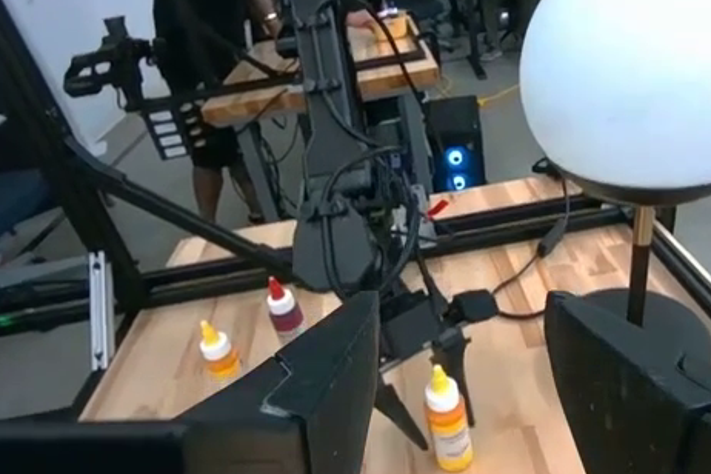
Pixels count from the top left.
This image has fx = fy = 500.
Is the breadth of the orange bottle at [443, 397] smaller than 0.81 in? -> no
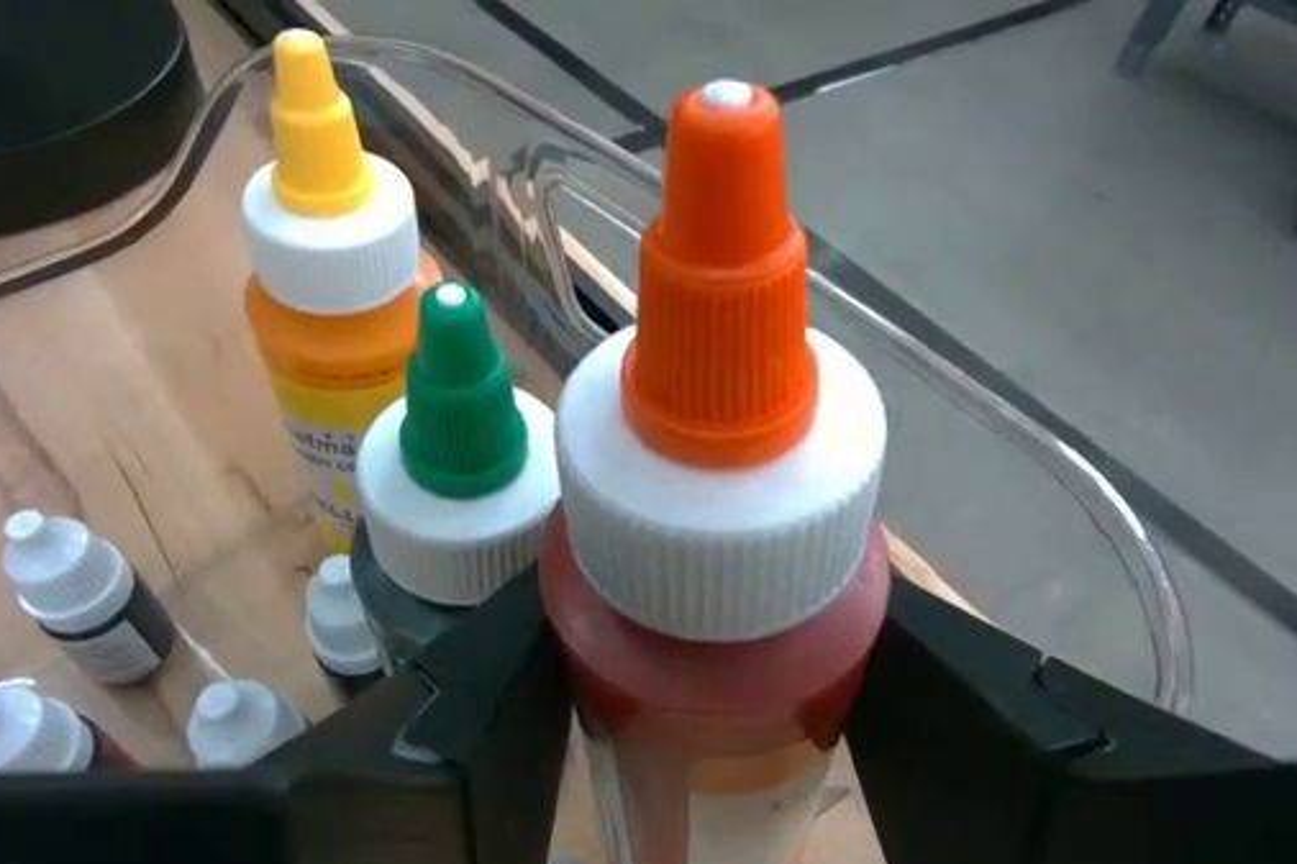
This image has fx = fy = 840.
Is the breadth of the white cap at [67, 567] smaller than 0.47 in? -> no
